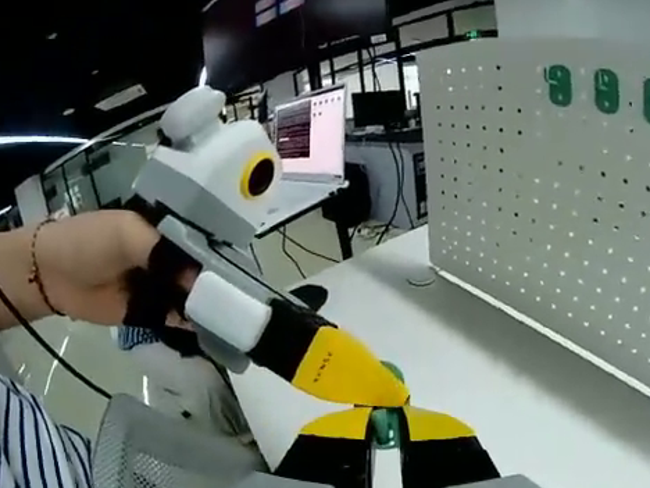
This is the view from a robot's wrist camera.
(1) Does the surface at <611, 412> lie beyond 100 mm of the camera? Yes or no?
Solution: yes
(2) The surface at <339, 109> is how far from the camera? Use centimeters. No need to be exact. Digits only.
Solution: 64
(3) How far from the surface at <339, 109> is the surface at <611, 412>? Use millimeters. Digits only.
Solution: 744
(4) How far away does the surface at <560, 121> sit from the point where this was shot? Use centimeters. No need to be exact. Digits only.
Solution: 21
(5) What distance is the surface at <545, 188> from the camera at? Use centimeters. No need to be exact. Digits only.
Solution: 25
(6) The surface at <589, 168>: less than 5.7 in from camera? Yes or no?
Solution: no
